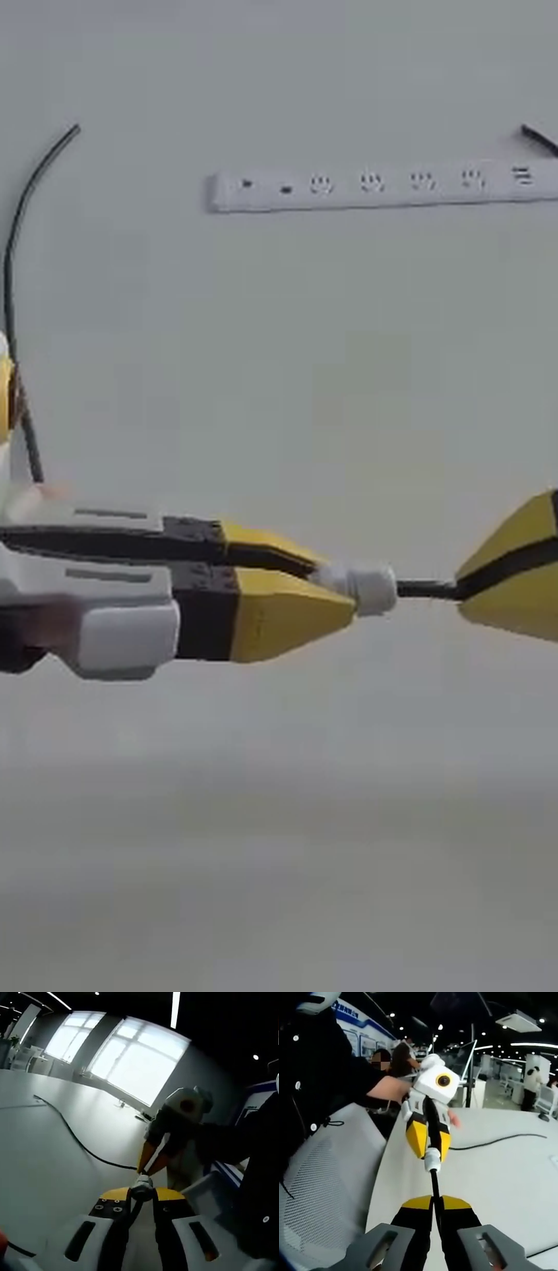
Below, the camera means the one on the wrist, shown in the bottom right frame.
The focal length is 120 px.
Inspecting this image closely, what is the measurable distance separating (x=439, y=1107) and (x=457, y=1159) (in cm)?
17.1

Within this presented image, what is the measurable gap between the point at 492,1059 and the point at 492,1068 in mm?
404

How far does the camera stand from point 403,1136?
43.6cm

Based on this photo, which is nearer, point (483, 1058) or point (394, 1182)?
point (394, 1182)

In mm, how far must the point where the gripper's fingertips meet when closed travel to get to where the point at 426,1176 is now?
161

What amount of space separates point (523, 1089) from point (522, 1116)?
3183 millimetres

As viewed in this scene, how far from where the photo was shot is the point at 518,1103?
2.750m

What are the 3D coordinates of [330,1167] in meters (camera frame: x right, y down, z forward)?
(-0.195, 0.075, 0.211)

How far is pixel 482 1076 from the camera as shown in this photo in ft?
14.341

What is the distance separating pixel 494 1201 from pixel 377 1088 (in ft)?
1.290

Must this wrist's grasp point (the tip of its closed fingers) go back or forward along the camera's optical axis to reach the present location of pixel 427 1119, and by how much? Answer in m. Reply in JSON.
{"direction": "forward", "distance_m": 0.089}

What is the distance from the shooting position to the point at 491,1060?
3.867 metres

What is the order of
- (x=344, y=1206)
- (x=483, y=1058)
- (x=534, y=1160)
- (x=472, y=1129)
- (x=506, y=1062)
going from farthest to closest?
(x=483, y=1058)
(x=506, y=1062)
(x=472, y=1129)
(x=534, y=1160)
(x=344, y=1206)

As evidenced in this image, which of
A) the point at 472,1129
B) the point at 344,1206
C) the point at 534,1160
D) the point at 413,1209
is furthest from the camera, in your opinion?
the point at 472,1129

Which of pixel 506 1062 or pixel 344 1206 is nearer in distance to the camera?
pixel 344 1206

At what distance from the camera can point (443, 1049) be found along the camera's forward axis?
4034mm

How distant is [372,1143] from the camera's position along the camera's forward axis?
36.1cm

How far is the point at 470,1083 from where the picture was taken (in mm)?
694

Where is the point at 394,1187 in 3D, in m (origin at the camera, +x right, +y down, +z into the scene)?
(-0.057, 0.126, 0.256)

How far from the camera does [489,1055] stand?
3.813 m

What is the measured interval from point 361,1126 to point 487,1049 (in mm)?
5686

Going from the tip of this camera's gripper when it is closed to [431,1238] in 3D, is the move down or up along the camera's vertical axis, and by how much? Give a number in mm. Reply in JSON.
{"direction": "down", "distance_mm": 116}

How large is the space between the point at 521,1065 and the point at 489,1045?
1.572 meters

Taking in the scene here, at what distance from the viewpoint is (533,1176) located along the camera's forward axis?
212 mm

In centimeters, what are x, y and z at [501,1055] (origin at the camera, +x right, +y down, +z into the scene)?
(331.1, -327.8, 353.4)

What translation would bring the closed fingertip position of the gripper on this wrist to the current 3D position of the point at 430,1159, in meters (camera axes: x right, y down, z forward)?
(-0.003, -0.035, 0.020)

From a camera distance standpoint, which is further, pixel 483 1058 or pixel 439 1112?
pixel 483 1058
